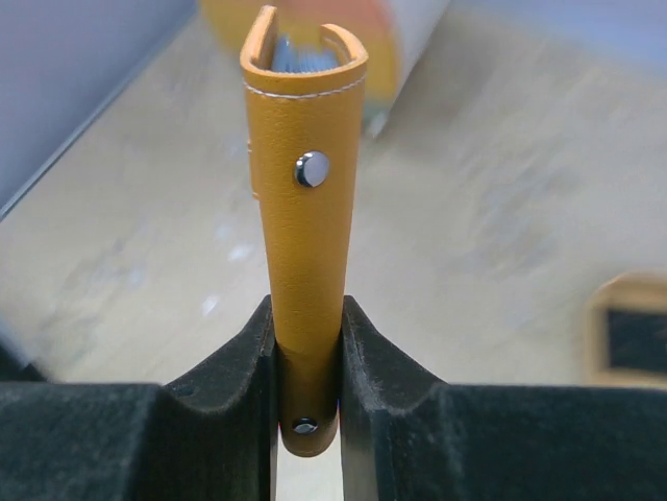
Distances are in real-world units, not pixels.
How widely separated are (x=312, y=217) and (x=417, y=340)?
407 millimetres

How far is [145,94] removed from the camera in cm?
64.7

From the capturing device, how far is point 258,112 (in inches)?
2.89

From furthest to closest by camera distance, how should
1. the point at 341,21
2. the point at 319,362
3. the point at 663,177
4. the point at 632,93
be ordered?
the point at 632,93, the point at 663,177, the point at 341,21, the point at 319,362

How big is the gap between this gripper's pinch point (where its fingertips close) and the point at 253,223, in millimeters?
407

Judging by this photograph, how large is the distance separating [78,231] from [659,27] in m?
0.739

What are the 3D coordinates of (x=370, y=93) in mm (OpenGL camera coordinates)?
(37, 158, -459)

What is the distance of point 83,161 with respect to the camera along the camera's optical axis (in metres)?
0.619

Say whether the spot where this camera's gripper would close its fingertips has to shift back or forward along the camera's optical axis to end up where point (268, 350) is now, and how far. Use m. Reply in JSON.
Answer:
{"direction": "back", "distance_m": 0.046}

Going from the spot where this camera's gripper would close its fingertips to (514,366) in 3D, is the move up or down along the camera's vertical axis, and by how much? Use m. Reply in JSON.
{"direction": "down", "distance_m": 0.095}

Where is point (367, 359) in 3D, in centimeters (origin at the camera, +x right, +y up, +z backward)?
(0.7, -2.2, -9.2)

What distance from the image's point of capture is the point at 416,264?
49.6cm

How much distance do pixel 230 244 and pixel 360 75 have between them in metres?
0.480

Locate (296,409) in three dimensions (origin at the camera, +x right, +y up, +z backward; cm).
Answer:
(-1.0, -4.1, -11.5)

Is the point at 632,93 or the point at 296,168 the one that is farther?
the point at 632,93

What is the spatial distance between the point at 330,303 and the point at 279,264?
0.015 metres

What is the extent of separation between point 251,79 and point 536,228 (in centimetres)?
47.9

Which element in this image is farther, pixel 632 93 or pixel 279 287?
pixel 632 93

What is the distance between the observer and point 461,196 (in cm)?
51.7

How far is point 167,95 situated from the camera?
0.640m

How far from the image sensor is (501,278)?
47.8 cm

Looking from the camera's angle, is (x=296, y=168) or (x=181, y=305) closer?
(x=296, y=168)

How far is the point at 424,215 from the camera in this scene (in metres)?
0.516

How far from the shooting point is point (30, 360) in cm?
52.0

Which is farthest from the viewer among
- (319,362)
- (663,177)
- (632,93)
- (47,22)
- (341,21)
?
(47,22)

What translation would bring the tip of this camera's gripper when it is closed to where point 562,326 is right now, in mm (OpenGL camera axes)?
(233, -57, -303)

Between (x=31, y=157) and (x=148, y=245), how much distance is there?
0.281 m
